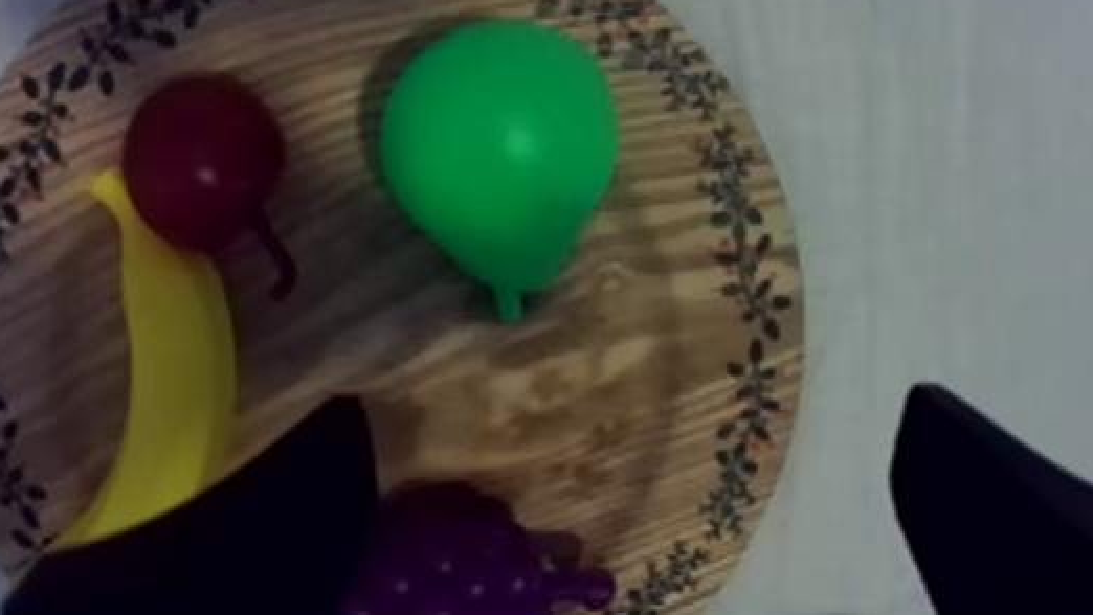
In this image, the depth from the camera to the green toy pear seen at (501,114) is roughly 209 mm.
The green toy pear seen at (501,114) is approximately 67 mm in width.
